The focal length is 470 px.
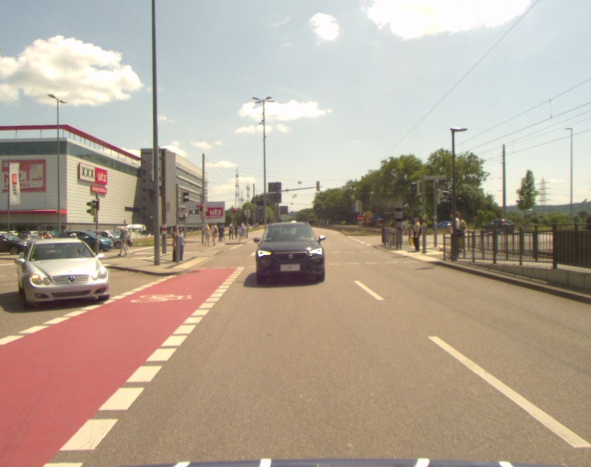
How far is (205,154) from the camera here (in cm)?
6717

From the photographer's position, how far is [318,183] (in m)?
53.9

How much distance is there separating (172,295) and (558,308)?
27.1 ft

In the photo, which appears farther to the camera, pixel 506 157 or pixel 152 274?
pixel 506 157

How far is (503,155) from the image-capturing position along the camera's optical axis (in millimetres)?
69168

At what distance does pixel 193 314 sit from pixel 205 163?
6065cm

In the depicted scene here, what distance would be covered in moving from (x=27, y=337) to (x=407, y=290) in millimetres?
8148

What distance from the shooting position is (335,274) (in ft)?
49.8

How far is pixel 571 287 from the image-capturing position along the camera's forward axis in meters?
9.58

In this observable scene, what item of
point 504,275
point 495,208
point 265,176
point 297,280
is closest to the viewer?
point 504,275

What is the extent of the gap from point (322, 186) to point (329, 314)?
1792 inches

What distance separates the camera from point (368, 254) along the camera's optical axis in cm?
2320

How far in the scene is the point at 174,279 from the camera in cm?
1496

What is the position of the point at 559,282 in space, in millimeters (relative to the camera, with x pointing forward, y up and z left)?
(9938, -992, -5370)

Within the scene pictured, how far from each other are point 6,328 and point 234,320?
13.3 ft

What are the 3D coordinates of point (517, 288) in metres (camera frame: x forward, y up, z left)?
(10.73, -1.22, -4.90)

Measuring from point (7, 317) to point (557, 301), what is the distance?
10737mm

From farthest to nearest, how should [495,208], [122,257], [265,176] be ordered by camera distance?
1. [495,208]
2. [265,176]
3. [122,257]

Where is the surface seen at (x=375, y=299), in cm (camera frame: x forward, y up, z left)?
(1026, -144, -171)

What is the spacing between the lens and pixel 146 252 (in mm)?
29519

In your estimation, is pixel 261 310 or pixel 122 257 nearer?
pixel 261 310

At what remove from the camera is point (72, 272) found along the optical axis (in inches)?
375

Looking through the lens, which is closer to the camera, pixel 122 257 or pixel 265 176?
pixel 122 257
